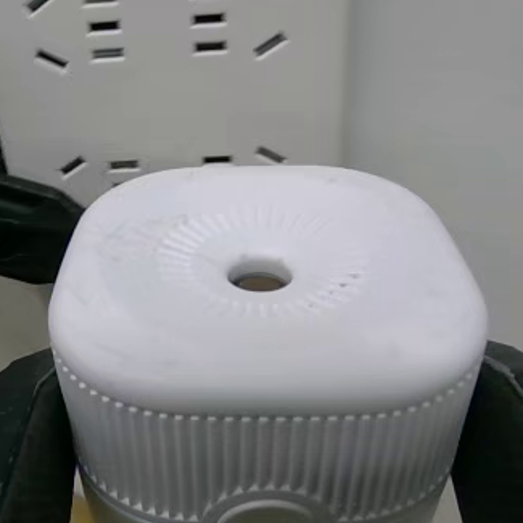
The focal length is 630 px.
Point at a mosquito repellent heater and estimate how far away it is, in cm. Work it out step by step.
Position in the image: (258, 322)
Endpoints: (58, 381), (475, 381)
Size in the image = 475 - 58 = 417 px
Physical size ≈ 5.1 cm
Depth = focal length * physical size / size in the image = 630 * 5.1 / 417 = 7.7 cm
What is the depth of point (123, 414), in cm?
7.3
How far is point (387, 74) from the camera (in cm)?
17.5
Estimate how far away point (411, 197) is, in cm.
10.3
